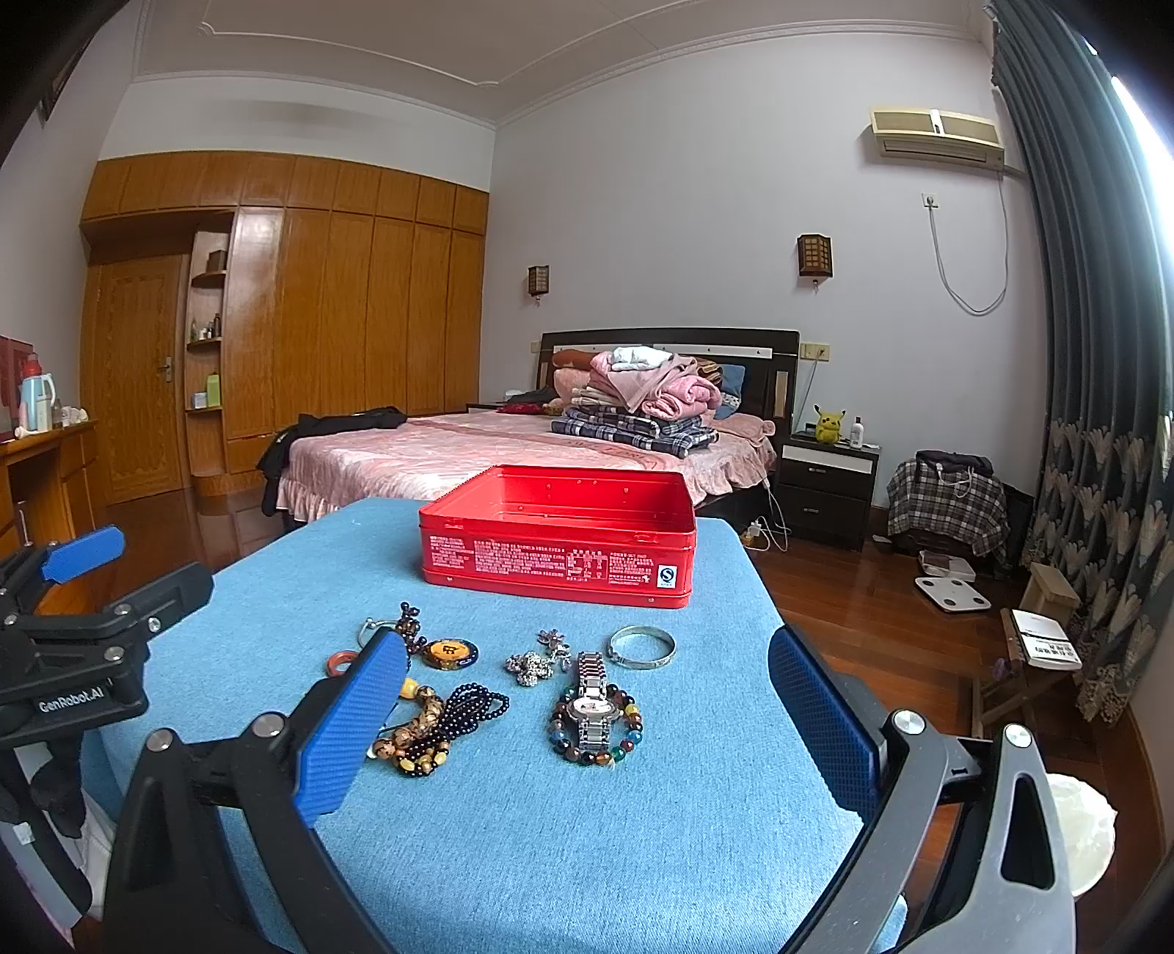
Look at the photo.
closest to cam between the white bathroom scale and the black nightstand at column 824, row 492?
the white bathroom scale
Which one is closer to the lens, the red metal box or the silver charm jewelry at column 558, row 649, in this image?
the silver charm jewelry
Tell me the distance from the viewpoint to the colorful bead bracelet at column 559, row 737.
~0.215 meters
